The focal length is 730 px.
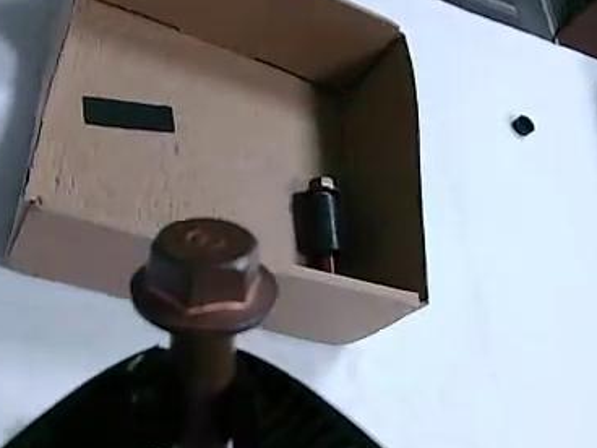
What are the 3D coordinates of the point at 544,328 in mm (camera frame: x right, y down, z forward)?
(161, 69, 498)

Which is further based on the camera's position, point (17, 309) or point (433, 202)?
point (433, 202)

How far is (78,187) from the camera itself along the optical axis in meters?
0.374

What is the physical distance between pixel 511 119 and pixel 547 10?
6.242ft

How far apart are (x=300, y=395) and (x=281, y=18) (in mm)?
369

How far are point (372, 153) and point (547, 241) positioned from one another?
169mm

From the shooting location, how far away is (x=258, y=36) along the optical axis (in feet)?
1.521

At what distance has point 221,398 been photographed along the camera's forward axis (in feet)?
0.395

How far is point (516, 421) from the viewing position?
445 millimetres

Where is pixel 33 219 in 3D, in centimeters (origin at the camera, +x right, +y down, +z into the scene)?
(-10.8, -0.2, 29.2)

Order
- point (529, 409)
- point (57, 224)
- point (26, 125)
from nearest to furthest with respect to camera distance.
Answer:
point (57, 224), point (26, 125), point (529, 409)

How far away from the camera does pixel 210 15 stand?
0.450 meters

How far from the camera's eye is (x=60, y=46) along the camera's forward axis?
33.3 centimetres

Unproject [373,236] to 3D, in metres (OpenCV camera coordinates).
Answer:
(0.043, 0.007, 0.424)

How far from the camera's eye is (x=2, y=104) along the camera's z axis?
377mm

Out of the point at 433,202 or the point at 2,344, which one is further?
the point at 433,202

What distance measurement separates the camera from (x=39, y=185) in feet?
1.190

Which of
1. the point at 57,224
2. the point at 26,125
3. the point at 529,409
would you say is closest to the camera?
the point at 57,224

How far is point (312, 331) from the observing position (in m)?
0.388

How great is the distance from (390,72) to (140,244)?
0.746 feet

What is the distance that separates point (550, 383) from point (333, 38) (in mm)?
256

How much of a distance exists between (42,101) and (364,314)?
7.20 inches

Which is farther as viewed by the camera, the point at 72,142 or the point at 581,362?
the point at 581,362
